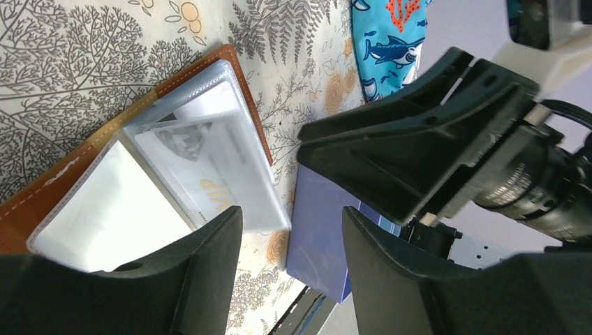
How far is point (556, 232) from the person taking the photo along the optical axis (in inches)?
7.83

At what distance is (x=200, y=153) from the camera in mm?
144

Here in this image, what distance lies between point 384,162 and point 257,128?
0.335 feet

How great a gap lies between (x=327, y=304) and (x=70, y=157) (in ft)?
1.42

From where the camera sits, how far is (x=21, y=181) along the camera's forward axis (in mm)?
121

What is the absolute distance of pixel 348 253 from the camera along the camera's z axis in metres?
0.13

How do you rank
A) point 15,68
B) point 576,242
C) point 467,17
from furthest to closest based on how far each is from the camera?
point 467,17 → point 576,242 → point 15,68

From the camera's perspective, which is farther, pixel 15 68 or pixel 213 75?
pixel 213 75

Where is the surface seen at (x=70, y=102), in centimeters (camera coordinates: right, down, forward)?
(-9.8, -3.0, 12.9)

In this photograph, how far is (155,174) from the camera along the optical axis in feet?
0.52

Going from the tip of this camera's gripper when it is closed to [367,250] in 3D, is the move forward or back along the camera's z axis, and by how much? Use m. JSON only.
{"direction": "back", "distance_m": 0.051}

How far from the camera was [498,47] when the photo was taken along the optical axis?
58.3cm

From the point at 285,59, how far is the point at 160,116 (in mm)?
129

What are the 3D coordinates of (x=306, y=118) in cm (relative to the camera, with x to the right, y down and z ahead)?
(0.9, -5.2, 29.6)

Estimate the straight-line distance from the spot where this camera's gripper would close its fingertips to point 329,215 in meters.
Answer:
0.13

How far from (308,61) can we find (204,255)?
0.23 metres

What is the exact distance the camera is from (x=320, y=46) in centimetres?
28.5

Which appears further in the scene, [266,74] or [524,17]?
[266,74]

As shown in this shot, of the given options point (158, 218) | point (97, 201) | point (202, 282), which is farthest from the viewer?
point (158, 218)

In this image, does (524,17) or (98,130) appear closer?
(98,130)

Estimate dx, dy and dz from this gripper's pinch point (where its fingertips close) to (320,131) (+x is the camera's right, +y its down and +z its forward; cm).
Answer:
(1.9, -4.6, 6.2)

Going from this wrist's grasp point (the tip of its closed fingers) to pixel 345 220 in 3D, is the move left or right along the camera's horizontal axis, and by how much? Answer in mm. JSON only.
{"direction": "right", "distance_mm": 24}

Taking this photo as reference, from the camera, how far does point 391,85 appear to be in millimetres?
406

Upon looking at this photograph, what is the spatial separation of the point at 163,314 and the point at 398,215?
153 mm

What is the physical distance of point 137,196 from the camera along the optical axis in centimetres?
15.1

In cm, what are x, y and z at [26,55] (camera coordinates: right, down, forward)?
(-10.3, -4.4, 11.4)

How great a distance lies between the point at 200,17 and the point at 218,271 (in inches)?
5.66
